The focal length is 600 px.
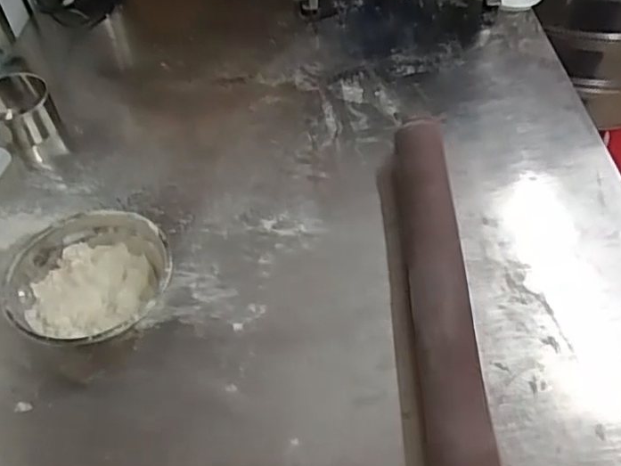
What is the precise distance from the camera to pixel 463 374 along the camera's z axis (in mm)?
475

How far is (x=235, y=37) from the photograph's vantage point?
3.341 ft

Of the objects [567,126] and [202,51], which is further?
[202,51]

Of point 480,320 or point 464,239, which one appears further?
point 464,239

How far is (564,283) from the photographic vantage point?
57.7cm

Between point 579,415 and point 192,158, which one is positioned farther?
point 192,158

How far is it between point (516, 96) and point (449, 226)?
11.58 inches

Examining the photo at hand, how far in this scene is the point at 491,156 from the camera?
70.0 centimetres

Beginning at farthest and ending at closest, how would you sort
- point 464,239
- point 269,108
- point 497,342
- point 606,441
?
point 269,108
point 464,239
point 497,342
point 606,441

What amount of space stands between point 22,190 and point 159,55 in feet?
0.961

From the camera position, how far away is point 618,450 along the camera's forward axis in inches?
18.77

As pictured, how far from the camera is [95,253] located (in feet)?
1.982

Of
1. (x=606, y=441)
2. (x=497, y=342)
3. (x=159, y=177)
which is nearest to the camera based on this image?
(x=606, y=441)

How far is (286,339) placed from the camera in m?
0.554

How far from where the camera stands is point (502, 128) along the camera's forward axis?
73.6 centimetres

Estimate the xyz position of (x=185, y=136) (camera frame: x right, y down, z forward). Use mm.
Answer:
(-150, -116, 729)

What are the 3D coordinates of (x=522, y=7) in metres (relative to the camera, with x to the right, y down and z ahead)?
(0.328, -0.348, 0.915)

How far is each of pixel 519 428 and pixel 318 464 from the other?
16.8 centimetres

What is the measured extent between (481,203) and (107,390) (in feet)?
1.377

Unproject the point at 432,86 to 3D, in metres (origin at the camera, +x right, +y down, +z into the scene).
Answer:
(0.165, -0.197, 0.803)

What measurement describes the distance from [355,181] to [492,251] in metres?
0.175

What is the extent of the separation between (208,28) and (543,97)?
0.568m

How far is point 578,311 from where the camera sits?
0.557 m
